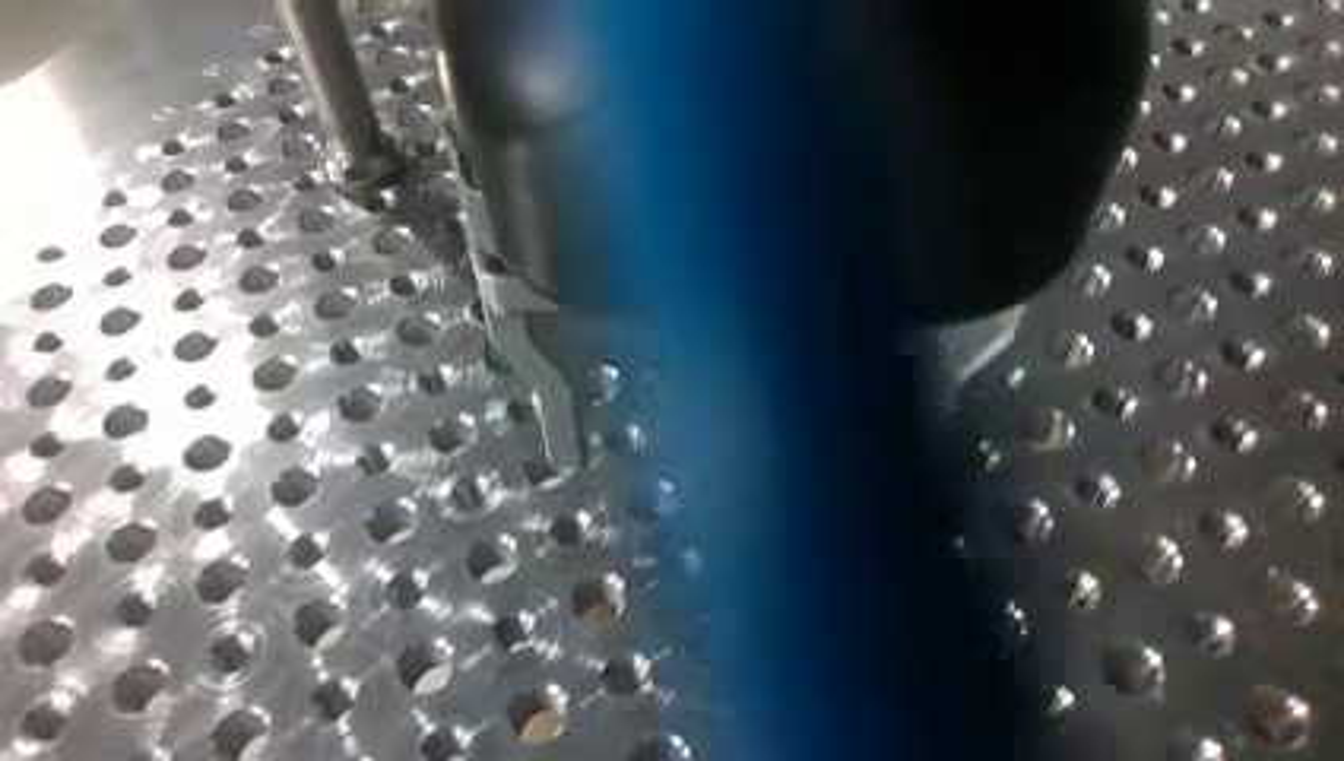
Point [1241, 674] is 0 millimeters above the tabletop.
